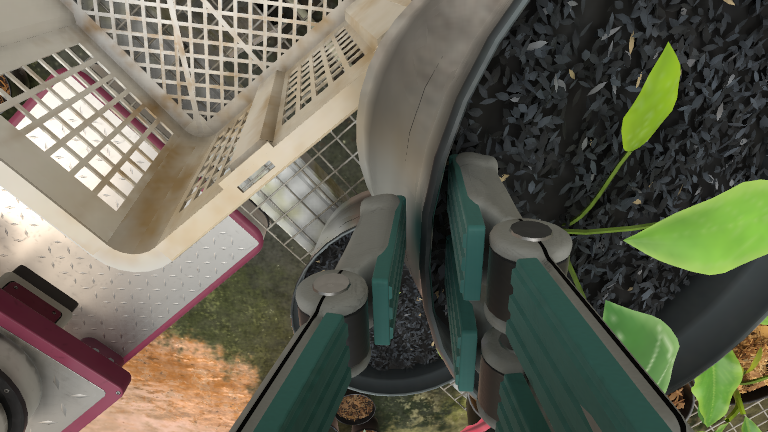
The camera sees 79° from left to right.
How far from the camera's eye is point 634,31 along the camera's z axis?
15.4cm

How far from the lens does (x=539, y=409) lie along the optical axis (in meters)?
0.083

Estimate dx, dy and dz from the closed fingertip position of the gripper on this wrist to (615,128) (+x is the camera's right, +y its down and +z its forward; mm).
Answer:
(73, -41, 41)

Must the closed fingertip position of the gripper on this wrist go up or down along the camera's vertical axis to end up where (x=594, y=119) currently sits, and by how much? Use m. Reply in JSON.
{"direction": "up", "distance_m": 0.044}

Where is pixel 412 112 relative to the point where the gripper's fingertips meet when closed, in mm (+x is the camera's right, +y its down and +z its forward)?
(-3, -41, 15)

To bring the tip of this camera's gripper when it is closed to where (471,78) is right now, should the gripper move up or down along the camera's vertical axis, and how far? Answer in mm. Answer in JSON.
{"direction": "up", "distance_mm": 41}

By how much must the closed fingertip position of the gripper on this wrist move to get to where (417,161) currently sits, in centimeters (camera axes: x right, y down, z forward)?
(-0.2, -2.5, 0.5)

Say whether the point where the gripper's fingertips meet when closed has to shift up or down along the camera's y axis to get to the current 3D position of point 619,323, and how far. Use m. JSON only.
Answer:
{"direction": "down", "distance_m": 0.020}

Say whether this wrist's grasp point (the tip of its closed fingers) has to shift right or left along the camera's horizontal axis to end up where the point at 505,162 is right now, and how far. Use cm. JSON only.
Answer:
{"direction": "right", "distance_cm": 3.0}

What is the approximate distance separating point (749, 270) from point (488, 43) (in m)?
0.185

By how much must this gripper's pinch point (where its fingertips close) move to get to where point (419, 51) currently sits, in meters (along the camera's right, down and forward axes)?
(0.000, -0.064, 0.027)

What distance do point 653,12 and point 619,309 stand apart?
0.332 ft

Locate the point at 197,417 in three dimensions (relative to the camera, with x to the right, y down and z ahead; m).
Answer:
(-0.640, 0.691, 1.601)

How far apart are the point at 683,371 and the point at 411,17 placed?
0.189m

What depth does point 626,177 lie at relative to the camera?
6.92 inches

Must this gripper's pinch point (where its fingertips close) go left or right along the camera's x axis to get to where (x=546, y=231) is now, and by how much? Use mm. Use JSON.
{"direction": "right", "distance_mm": 18}

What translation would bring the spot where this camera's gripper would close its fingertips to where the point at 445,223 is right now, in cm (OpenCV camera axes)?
(0.9, -0.6, 2.9)

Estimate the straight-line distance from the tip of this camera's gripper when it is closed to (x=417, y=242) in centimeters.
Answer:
0.4

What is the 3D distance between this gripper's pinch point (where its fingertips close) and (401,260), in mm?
8

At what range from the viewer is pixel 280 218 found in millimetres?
507
